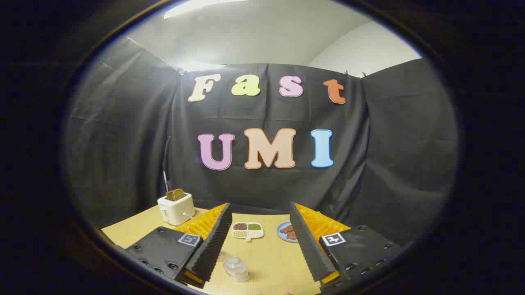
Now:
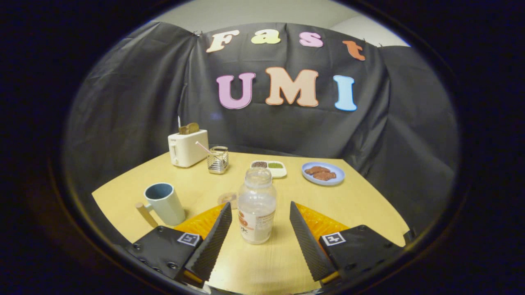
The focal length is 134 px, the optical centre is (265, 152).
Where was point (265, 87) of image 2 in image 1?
[244, 150]
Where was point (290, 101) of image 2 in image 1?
[268, 165]
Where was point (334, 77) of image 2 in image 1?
[312, 132]
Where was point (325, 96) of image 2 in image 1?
[302, 155]
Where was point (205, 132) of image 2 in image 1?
[190, 196]
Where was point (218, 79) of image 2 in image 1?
[199, 137]
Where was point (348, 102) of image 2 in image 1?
[324, 158]
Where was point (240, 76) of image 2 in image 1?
[220, 137]
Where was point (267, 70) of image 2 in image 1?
[245, 132]
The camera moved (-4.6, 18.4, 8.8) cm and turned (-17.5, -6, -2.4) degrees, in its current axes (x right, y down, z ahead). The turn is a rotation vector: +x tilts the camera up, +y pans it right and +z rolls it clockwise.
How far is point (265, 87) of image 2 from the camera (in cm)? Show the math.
Match in image 1: (244, 150)
Lens distortion: too large to triangulate
Depth by eye ≈ 78.3 cm
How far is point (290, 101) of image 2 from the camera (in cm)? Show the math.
Match in image 1: (268, 165)
Lens distortion: too large to triangulate
Depth by eye ≈ 78.5 cm
